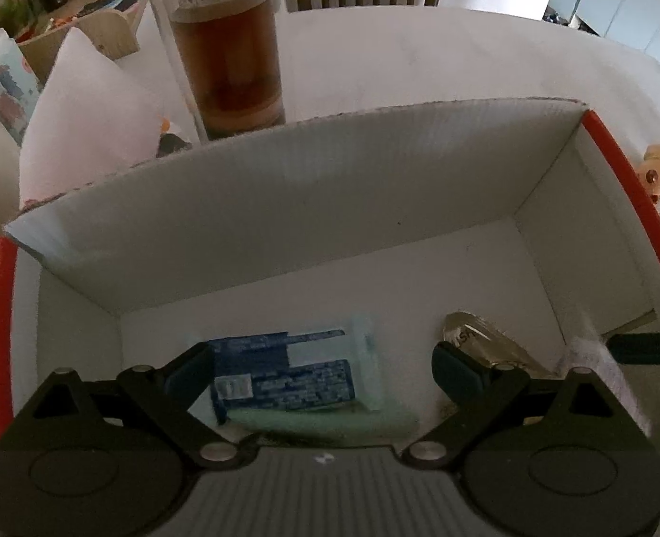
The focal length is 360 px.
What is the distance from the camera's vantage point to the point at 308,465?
54 millimetres

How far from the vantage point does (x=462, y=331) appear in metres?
0.173

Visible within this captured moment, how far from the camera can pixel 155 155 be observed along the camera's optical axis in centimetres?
17.9

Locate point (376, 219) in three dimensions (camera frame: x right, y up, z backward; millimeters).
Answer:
(24, 25, -179)

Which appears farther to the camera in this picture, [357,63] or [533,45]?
[533,45]

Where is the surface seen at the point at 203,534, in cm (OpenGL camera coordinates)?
(-1.7, -3.7, -3.7)

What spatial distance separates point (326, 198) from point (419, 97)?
18.4cm

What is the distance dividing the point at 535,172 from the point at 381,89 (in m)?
0.160

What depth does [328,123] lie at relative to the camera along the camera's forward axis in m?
0.114

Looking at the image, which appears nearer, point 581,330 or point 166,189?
point 166,189

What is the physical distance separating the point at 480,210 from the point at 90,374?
0.232m

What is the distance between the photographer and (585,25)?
162.4 cm

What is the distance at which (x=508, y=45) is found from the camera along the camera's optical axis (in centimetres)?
32.3

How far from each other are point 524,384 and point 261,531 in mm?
78

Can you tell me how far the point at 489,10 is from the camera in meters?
0.932

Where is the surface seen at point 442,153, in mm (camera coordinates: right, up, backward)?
(48, 49, -142)

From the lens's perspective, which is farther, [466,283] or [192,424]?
[466,283]

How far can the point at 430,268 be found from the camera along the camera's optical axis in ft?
0.683

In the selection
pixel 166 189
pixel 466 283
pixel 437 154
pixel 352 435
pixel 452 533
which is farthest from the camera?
pixel 466 283

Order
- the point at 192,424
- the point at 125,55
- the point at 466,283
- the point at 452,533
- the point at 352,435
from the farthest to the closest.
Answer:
the point at 125,55 > the point at 466,283 > the point at 352,435 > the point at 192,424 > the point at 452,533

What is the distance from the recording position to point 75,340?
0.136 m

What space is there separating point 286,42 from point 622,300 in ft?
1.163

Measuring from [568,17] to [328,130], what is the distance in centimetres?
299.1
